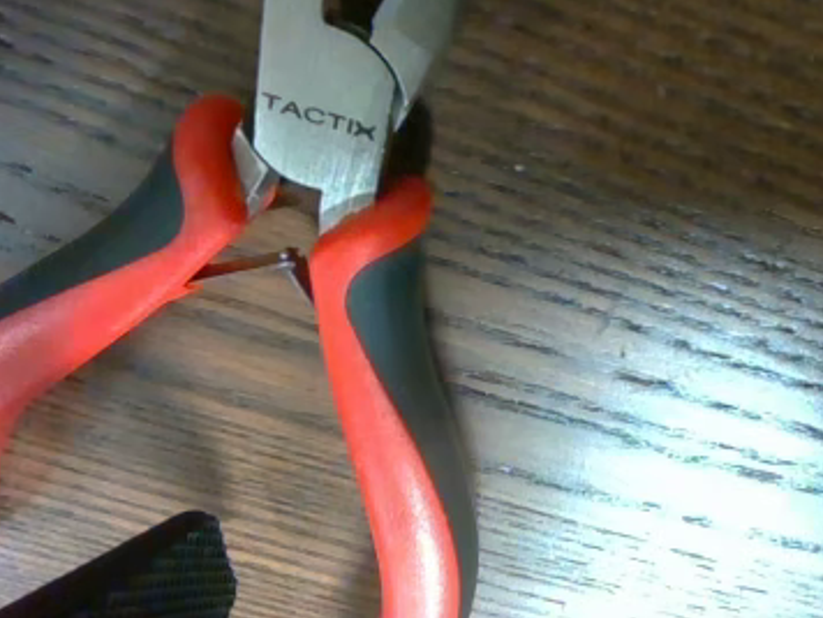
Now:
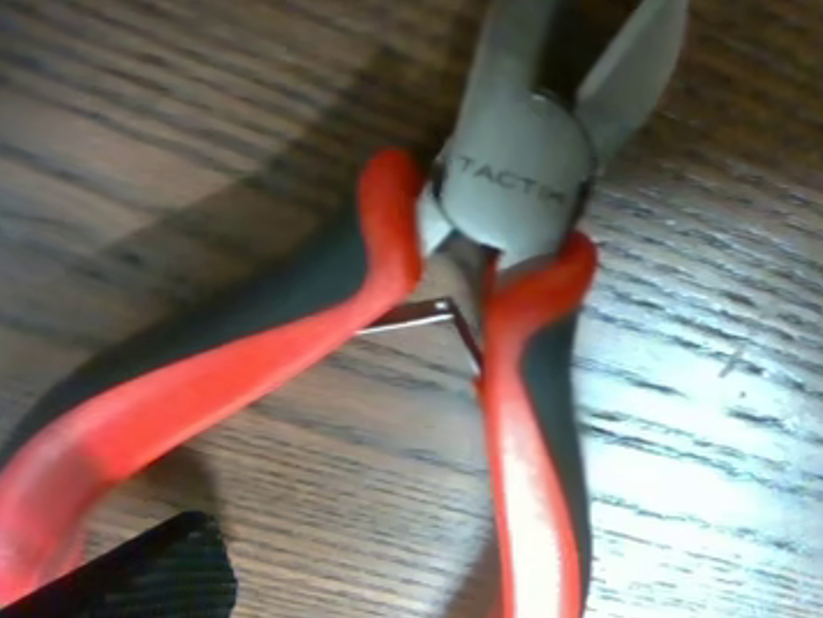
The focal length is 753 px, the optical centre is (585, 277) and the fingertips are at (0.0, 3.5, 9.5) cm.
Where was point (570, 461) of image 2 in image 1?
[434, 422]
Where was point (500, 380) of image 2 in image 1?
[334, 329]
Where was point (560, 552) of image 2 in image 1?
[431, 522]
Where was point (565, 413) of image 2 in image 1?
[427, 370]
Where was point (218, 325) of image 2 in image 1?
[62, 274]
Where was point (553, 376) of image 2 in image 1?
[391, 326]
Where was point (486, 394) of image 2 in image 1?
[325, 346]
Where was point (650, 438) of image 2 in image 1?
[536, 402]
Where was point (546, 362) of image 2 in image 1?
[379, 310]
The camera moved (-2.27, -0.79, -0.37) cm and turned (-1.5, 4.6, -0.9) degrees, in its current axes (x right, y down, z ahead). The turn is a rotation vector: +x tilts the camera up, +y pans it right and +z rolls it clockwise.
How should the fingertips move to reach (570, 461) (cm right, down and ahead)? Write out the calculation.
In image 1: (434, 422)
Lens distortion: small
With the camera's turn undone = (434, 422) rotated by (1.5, -4.6, 0.9) degrees = (369, 401)
Disparity in x = 369 - 570 = -201 px
Pixels from centre = 369 - 585 = -216 px
Depth = (focal length * move right - pixels from centre * move ahead) / disparity = (753 * (-2.27) - (-216) * (-0.37)) / (-201) = (-1709.31 - 79.92) / (-201) = -1789.23 / (-201) = 8.9 cm
Right of the camera = (x - centre x) * depth / focal length = (570 - 585) * 8.9 / 753 = -0.2 cm
Down from the camera = (y - centre y) * depth / focal length = (461 - 277) * 8.9 / 753 = 2.2 cm
Offset = (right, down, depth) - fingertips = (-0.2, 2.2, 8.9) - (0.0, 3.5, 9.5) = (-0.2, -1.3, -0.6) cm
Is that point where the fingertips would close? maybe
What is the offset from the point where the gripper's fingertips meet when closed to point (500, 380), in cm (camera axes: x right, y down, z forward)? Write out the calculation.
In image 1: (334, 329)
Lens distortion: small
With the camera's turn undone = (334, 329) rotated by (1.5, -4.6, 0.9) degrees = (265, 306)
Disparity in x = 265 - 500 = -235 px
Pixels from centre = 265 - 585 = -320 px
Depth = (focal length * move right - pixels from centre * move ahead) / disparity = (753 * (-2.27) - (-320) * (-0.37)) / (-235) = (-1709.31 - 118.4) / (-235) = -1827.71 / (-235) = 7.8 cm
Right of the camera = (x - centre x) * depth / focal length = (500 - 585) * 7.8 / 753 = -0.9 cm
Down from the camera = (y - centre y) * depth / focal length = (380 - 277) * 7.8 / 753 = 1.1 cm
Offset = (right, down, depth) - fingertips = (-0.9, 1.1, 7.8) - (0.0, 3.5, 9.5) = (-0.9, -2.4, -1.7) cm
Is that point where the fingertips would close? no
